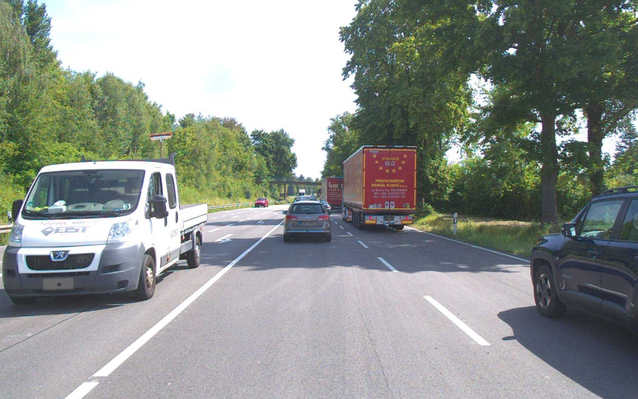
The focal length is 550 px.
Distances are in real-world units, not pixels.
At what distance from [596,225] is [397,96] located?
117 ft

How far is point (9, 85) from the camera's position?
38283 mm

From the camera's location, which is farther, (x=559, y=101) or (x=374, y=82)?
(x=374, y=82)

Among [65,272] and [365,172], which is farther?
[365,172]

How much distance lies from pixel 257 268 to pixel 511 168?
3011 cm

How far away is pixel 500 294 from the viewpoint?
29.7ft

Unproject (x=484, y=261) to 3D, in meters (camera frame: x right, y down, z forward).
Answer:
(4.17, 1.50, 13.90)

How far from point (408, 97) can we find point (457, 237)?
1930 cm

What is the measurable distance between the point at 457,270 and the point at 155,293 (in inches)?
258

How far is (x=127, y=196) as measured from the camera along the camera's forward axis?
9022mm

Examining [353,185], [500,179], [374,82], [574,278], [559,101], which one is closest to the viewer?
[574,278]

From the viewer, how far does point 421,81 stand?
42.0m

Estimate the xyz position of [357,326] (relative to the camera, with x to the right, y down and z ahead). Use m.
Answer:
(0.48, 1.48, 6.73)

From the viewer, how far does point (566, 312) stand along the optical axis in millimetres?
6971

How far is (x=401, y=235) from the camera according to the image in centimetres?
2437

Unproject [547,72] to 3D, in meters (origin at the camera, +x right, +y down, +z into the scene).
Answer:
(7.30, -3.88, 17.59)

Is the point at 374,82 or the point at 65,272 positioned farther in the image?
the point at 374,82

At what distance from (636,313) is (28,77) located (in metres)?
45.9

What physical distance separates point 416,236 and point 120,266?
16808mm

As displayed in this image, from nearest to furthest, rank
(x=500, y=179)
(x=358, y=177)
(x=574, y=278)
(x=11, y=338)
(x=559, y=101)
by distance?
(x=11, y=338), (x=574, y=278), (x=559, y=101), (x=358, y=177), (x=500, y=179)

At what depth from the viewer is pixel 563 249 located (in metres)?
6.88

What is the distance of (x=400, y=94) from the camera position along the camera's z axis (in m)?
40.7

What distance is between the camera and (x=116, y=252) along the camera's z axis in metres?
7.82
